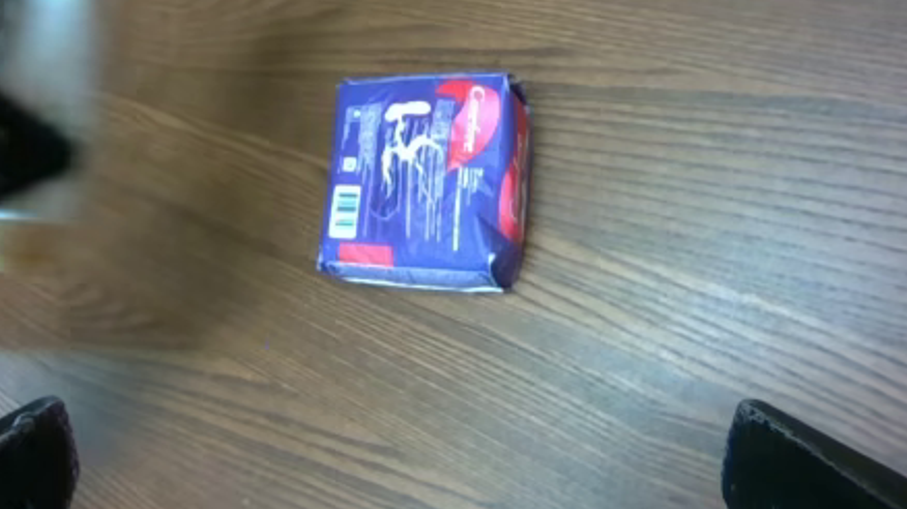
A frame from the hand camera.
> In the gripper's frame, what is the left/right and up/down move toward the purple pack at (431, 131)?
Right 1.9 cm, then down 6.5 cm.
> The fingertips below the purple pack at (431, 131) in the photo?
Yes.
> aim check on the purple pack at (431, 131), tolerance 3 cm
No.
